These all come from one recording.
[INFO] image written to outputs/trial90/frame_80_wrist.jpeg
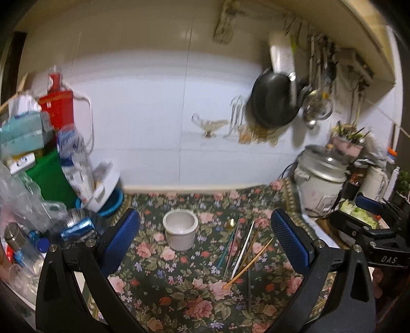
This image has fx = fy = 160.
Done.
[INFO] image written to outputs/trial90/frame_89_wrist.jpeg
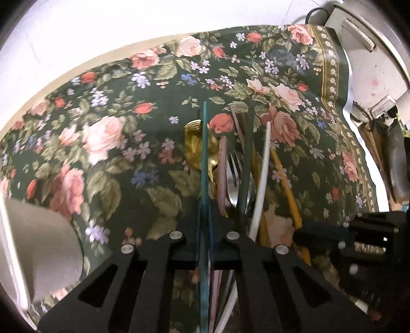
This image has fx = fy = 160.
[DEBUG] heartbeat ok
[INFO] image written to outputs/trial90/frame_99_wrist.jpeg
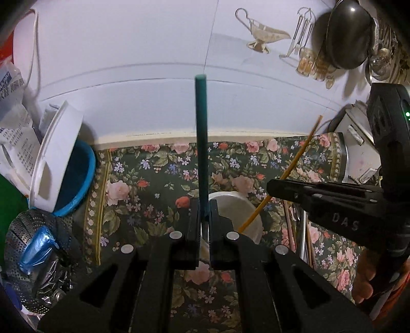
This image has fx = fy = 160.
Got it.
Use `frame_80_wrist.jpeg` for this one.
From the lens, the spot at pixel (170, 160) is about fifty-seven centimetres away.
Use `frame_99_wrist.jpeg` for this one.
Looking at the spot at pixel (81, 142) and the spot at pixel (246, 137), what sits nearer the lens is the spot at pixel (81, 142).
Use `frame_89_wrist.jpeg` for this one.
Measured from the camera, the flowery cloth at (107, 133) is fourteen centimetres away.
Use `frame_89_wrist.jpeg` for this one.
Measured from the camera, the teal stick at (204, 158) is thirteen centimetres away.
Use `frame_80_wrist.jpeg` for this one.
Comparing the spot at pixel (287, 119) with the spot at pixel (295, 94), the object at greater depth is the spot at pixel (287, 119).
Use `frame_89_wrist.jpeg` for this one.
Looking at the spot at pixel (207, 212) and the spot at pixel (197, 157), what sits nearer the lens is the spot at pixel (207, 212).
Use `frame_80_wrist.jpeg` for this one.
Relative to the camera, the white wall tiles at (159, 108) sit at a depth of forty-eight centimetres.
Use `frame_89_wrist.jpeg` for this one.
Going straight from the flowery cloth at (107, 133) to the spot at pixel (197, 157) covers ten centimetres.
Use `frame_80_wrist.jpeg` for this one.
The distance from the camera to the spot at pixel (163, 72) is forty-three centimetres.
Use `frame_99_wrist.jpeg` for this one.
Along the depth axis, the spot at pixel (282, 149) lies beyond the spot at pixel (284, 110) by six centimetres.
